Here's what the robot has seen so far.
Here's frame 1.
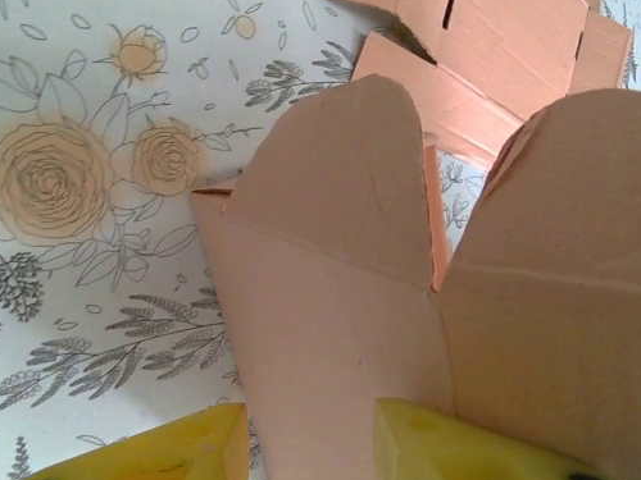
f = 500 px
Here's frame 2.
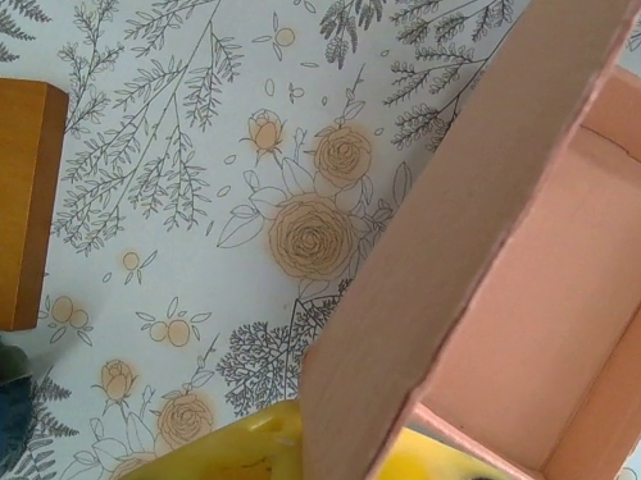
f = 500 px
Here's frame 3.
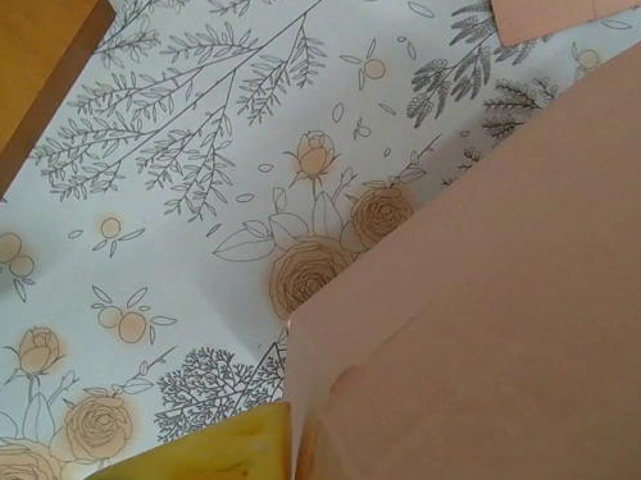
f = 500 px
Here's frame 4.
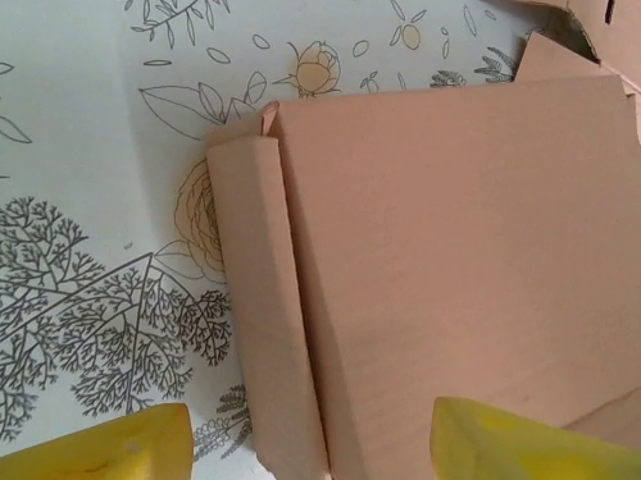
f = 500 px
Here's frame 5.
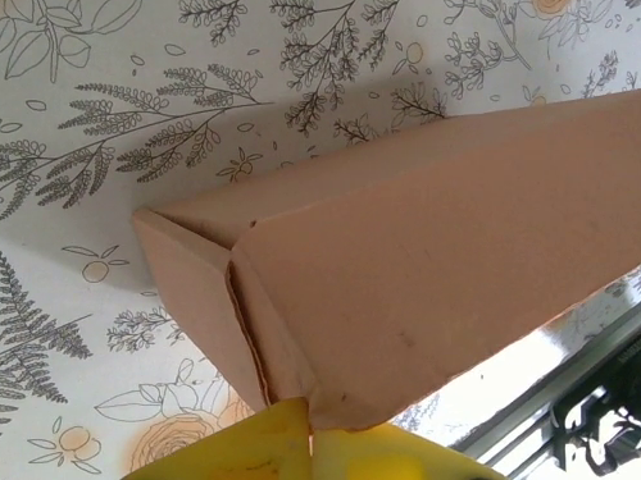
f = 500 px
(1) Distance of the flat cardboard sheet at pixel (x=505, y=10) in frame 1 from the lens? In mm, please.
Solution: 293 mm
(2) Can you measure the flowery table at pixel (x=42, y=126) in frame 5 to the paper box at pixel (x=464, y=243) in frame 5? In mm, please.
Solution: 131 mm
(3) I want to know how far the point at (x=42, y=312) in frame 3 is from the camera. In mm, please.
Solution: 201 mm
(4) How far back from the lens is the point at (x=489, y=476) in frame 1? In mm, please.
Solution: 72 mm
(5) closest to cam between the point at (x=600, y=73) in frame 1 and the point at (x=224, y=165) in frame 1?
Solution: the point at (x=224, y=165) in frame 1
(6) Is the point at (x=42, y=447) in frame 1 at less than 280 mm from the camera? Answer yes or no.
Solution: yes
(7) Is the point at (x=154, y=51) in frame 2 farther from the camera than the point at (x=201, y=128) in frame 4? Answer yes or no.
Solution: yes
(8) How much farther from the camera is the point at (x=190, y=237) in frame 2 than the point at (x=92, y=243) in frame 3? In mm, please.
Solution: 36 mm
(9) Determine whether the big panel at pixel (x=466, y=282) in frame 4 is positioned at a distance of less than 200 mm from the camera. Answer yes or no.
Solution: yes
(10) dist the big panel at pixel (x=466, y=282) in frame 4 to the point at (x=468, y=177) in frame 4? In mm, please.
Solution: 29 mm
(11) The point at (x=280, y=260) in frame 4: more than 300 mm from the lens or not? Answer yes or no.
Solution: no
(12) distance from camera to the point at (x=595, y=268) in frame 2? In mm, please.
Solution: 215 mm
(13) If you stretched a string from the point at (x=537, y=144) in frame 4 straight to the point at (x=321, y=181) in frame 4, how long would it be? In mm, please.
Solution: 78 mm
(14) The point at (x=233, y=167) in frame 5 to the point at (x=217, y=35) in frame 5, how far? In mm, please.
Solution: 47 mm
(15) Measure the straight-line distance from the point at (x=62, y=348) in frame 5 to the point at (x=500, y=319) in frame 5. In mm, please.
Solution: 148 mm
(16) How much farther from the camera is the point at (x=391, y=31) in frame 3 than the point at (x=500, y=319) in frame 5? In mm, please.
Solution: 117 mm
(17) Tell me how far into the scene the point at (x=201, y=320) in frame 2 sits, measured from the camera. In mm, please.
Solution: 237 mm
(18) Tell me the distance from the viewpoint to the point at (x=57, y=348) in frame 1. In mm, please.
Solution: 169 mm
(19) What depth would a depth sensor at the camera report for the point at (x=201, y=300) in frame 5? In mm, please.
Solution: 139 mm
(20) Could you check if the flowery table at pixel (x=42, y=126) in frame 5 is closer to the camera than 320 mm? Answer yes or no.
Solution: yes
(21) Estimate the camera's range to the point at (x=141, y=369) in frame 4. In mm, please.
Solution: 140 mm
